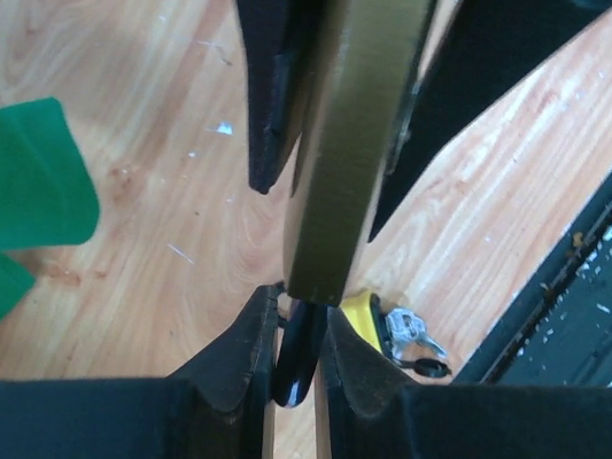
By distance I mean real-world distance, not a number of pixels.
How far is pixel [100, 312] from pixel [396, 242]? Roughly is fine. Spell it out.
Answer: Two hundred twenty-six millimetres.
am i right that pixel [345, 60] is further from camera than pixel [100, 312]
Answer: No.
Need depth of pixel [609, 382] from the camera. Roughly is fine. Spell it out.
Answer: Three hundred thirty-three millimetres.
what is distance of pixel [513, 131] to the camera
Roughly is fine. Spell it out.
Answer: Three hundred ten millimetres.
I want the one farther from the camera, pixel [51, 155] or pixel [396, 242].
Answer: Pixel [396, 242].
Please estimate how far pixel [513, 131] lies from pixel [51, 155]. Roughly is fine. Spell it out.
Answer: Two hundred sixty millimetres.
